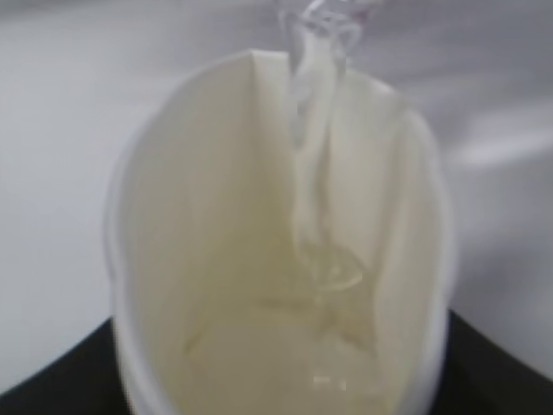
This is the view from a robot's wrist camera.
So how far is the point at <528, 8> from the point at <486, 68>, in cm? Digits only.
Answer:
6.1
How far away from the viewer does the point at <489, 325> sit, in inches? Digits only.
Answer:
7.5
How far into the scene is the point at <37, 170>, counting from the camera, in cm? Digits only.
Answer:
27.7
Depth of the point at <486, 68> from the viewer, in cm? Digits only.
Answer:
27.2
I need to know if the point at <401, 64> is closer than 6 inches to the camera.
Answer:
No
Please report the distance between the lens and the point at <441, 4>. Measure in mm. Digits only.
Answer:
312
